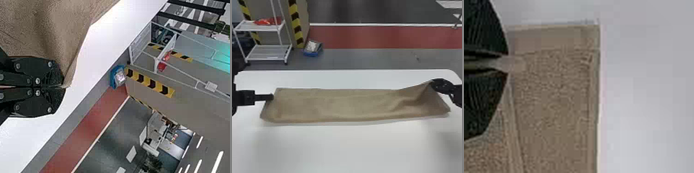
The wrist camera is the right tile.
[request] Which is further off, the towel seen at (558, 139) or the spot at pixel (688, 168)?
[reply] the spot at pixel (688, 168)
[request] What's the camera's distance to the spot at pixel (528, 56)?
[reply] ~24.9 cm
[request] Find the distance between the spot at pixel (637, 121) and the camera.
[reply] ~31.1 cm
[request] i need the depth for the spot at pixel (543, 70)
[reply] ~25.7 cm
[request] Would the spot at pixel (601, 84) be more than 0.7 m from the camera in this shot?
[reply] no
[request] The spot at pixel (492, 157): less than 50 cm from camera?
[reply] yes
